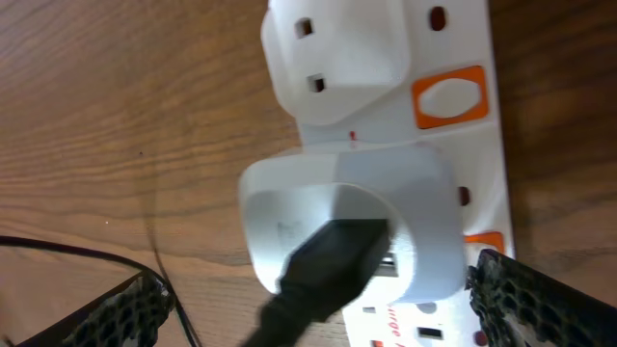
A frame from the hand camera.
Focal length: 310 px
Question: If you measured from the camera, would the spot at pixel [241, 81] or the spot at pixel [200, 162] be closer?
Answer: the spot at pixel [241, 81]

Question: is the camera less than 10 centimetres away from the spot at pixel [426, 243]
Answer: yes

Question: Estimate the camera's range to the spot at pixel [252, 47].
Answer: 14.7 centimetres

Question: Could you estimate how far the spot at pixel [373, 212] is from the camera?
Answer: 7.8 centimetres

Question: Is the gap between the camera and the spot at pixel [340, 258] smaller than 3 centimetres?
Answer: no

Question: Find the distance between the spot at pixel [486, 330] and the spot at pixel [426, 243].
Answer: 2.9 centimetres

Question: What's the straight distance from the spot at pixel [241, 81] over to the spot at pixel [373, 212]?
Answer: 10.6 centimetres

